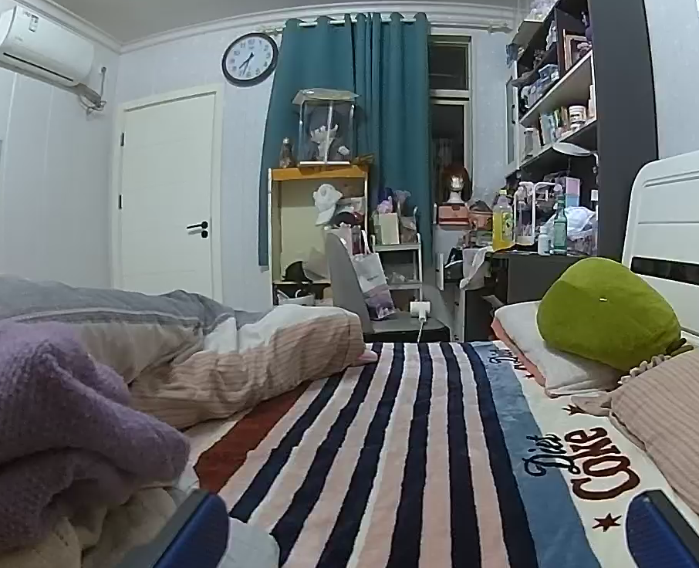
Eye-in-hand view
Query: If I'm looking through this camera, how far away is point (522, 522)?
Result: 47.9 cm
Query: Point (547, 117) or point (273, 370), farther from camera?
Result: point (547, 117)
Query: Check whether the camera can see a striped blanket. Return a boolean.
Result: true
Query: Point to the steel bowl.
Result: I don't see any steel bowl in this image.
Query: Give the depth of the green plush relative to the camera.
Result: 87.6 cm
